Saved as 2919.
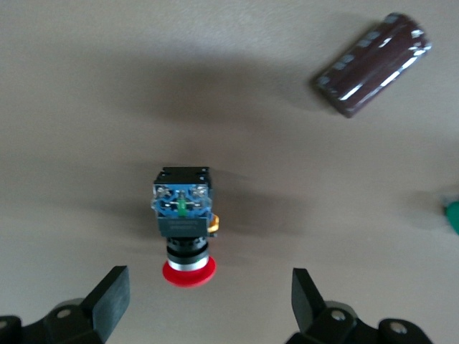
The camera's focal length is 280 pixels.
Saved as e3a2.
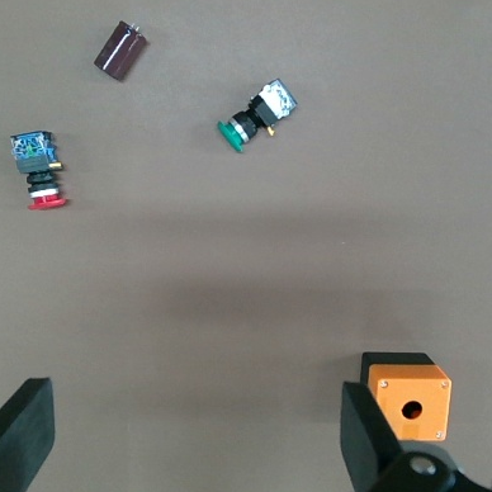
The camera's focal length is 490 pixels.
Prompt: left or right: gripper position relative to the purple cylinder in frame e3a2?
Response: Right.

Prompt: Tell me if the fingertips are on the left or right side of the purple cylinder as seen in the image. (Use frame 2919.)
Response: Left.

